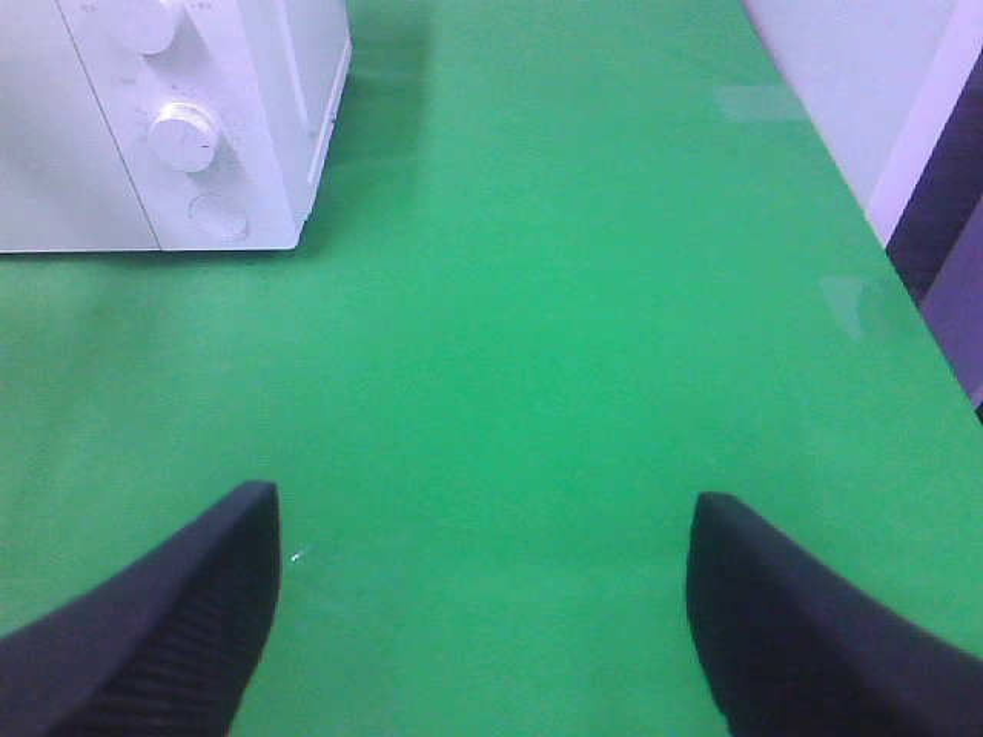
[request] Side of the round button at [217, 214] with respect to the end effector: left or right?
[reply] left
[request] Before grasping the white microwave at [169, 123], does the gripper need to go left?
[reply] Yep
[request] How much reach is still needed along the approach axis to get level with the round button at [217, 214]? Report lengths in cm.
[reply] 39.1
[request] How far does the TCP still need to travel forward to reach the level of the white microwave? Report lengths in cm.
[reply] 34.9
